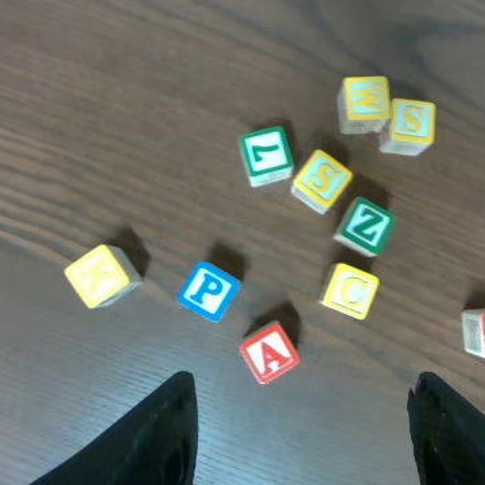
Operator: Measure the width of the blue block at (209, 290) from the image. Use a full sentence.
Robot: The true width of the blue block at (209, 290) is 3.1 cm.
Operator: Camera distance of the blue block at (209, 290)? Use a full sentence.
Robot: The blue block at (209, 290) has a depth from the camera of 28.1 cm.
